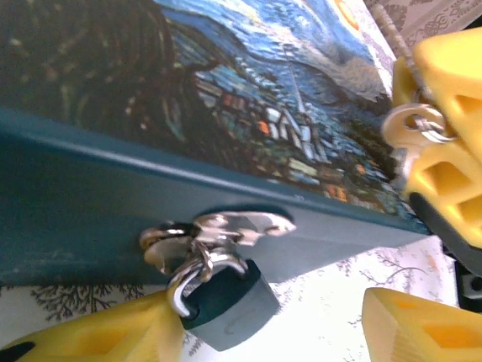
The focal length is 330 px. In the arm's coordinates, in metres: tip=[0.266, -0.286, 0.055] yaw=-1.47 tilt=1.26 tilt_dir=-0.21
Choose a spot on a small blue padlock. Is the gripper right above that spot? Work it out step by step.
Small blue padlock: at (230, 307)
Going straight down, the gripper lands at: (273, 303)
Offset right in the image ≈ -0.017 m
Offset up in the image ≈ -0.005 m
Image right, in the arm's axes = (cos(yaw), sin(yaw)) = (cos(-1.47), sin(-1.47)) = (0.101, -0.995)
Image up, in the arm's axes = (-sin(yaw), cos(yaw)) = (0.995, 0.101)
Move = offset right * image right + offset up * image up = -0.017 * (0.101, -0.995) + (-0.005) * (0.995, 0.101) = (-0.007, 0.016) m
New position = tip + move = (0.266, -0.286) + (-0.007, 0.016) = (0.259, -0.270) m
Length of the move = sqrt((-0.007)^2 + 0.016^2) = 0.017 m
Lined up (within 0.02 m)? 0.017 < 0.02, so yes
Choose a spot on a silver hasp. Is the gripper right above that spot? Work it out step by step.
Silver hasp: at (223, 231)
Going straight down, the gripper lands at: (273, 303)
Offset right in the image ≈ -0.033 m
Offset up in the image ≈ 0.002 m
Image right, in the arm's axes = (cos(yaw), sin(yaw)) = (cos(-1.47), sin(-1.47)) = (0.101, -0.995)
Image up, in the arm's axes = (-sin(yaw), cos(yaw)) = (0.995, 0.101)
Move = offset right * image right + offset up * image up = -0.033 * (0.101, -0.995) + 0.002 * (0.995, 0.101) = (-0.001, 0.033) m
New position = tip + move = (0.266, -0.286) + (-0.001, 0.033) = (0.265, -0.253) m
Length of the move = sqrt((-0.001)^2 + 0.033^2) = 0.033 m
Lined up (within 0.02 m)? 0.033 >= 0.02, so no
